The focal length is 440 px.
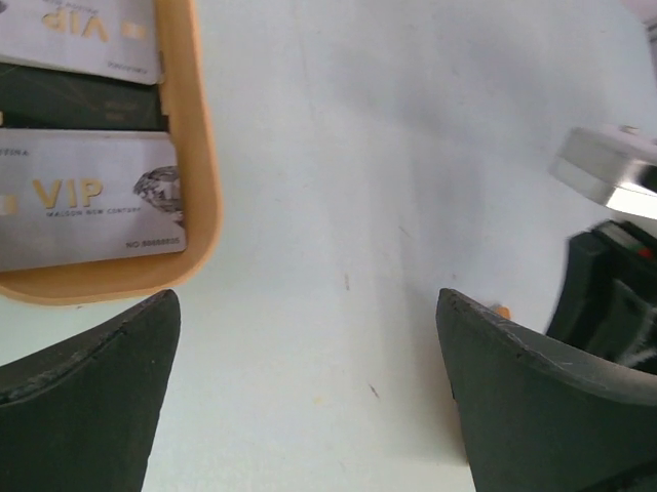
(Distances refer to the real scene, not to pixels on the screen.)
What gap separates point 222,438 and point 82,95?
179 mm

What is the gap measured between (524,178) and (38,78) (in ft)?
1.296

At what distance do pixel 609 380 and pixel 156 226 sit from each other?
7.51 inches

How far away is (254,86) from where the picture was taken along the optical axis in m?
0.269

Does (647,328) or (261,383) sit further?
(261,383)

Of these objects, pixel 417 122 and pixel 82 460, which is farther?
pixel 417 122

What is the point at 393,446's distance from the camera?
0.919 feet

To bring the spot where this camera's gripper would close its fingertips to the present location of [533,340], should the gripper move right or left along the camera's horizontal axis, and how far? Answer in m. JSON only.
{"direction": "right", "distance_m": 0.052}

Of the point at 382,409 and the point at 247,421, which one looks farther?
the point at 382,409

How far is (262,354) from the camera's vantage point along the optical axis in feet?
0.786

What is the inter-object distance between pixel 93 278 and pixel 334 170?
163 millimetres

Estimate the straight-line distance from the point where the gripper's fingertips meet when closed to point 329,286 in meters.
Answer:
0.124

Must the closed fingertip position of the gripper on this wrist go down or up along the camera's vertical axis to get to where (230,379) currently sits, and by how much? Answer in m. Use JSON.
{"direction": "down", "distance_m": 0.051}

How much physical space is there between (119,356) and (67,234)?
11.4 centimetres

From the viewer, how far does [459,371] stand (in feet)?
0.420

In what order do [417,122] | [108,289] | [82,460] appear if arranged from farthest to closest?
[417,122] > [108,289] > [82,460]

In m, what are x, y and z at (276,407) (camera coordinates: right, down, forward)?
(-0.029, 0.088, 0.239)

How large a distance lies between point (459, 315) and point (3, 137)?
189mm

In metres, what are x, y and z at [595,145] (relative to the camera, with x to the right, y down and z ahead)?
(0.111, -0.042, 0.187)

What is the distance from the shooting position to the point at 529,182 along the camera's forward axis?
0.431 m

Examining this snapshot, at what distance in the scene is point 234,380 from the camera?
228 millimetres

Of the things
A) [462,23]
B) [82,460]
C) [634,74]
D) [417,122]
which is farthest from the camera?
[634,74]

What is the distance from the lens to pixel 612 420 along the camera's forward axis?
0.064 m

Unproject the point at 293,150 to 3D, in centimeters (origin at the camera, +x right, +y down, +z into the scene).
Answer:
(-2.3, -6.0, 27.7)

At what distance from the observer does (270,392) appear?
0.781ft

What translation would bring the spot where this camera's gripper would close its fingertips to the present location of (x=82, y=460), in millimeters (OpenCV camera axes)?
(-41, 24, -65)

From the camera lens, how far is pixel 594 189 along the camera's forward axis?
0.602 feet
